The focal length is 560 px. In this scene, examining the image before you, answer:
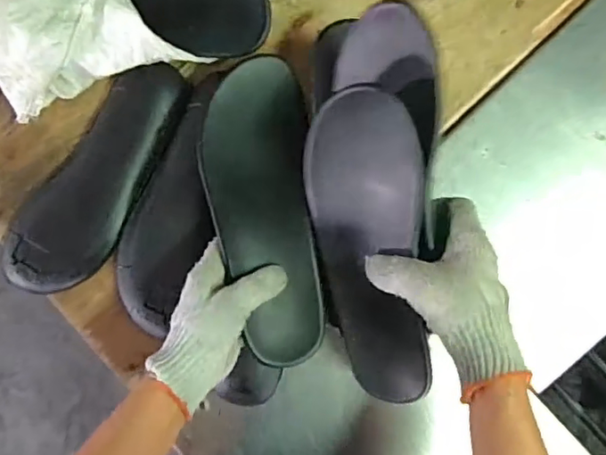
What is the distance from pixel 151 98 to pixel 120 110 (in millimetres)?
34

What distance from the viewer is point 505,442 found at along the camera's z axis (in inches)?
14.97

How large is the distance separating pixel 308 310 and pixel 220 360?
8.8cm

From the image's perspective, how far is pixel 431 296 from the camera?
41.4 centimetres

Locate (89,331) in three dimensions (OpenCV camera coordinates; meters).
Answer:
(-0.219, 0.106, 0.564)

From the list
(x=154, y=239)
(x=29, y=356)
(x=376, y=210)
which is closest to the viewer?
(x=376, y=210)

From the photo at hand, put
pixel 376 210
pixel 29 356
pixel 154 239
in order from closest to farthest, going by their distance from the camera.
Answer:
pixel 376 210 → pixel 154 239 → pixel 29 356

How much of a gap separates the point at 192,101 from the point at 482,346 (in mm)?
347

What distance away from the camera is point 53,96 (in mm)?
550

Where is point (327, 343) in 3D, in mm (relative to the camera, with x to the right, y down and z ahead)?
(24, 116, 559)

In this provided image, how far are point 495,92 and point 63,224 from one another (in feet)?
1.467

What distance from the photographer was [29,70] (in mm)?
507

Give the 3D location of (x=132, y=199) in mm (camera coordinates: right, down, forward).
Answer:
(-170, -28, 551)

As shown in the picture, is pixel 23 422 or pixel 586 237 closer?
pixel 586 237

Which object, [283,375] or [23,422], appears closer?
[283,375]

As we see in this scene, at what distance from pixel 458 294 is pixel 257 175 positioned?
0.628 feet

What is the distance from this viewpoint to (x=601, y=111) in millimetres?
552

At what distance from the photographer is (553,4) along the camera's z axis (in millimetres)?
551

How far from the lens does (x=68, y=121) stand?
568 millimetres

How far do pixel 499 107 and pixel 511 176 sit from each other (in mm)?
68

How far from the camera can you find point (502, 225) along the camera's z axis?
22.08 inches

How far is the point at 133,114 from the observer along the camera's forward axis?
0.554 metres

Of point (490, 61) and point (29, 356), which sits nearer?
point (490, 61)
